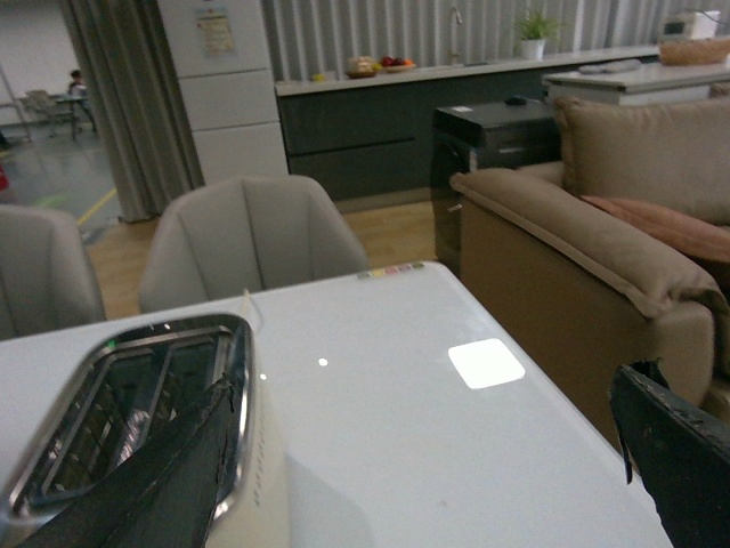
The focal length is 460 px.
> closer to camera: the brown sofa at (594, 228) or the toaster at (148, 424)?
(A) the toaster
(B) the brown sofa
A
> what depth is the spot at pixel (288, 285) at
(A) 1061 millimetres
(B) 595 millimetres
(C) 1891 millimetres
A
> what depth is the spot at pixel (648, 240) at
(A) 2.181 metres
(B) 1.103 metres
B
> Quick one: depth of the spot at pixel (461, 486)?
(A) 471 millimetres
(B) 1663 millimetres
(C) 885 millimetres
A
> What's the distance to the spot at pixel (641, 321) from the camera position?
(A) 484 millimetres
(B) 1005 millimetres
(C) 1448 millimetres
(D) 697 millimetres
B
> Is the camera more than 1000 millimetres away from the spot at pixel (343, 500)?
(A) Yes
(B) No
B
